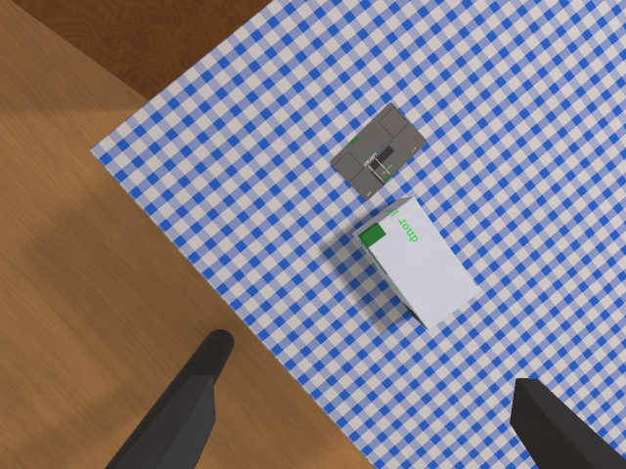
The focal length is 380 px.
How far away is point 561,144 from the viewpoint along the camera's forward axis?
38.2 cm

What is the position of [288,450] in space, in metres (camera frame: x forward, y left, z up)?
(1.241, 0.076, -0.696)

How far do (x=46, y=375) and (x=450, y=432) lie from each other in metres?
1.262

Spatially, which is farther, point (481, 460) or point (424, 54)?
point (481, 460)

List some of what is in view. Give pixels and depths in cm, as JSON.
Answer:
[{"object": "box", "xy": [416, 262], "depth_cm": 33.1}, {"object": "card", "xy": [378, 151], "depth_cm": 37.7}]

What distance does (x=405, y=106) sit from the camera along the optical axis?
376 mm

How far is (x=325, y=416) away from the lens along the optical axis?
1238 millimetres

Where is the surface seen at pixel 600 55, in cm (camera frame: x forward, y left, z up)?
(37.7, -29.6, 18.5)

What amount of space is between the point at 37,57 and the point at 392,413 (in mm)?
1348

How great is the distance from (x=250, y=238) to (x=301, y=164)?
0.088m

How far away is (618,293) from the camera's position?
39.3cm

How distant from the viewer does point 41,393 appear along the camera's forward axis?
1.211 meters

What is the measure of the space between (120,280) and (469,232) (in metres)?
1.106

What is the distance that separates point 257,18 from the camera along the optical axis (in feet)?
1.208

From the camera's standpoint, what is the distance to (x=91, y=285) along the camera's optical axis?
1.196 meters

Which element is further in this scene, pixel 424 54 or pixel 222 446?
pixel 222 446

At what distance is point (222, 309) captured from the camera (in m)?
1.210

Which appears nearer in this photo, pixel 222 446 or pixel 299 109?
pixel 299 109
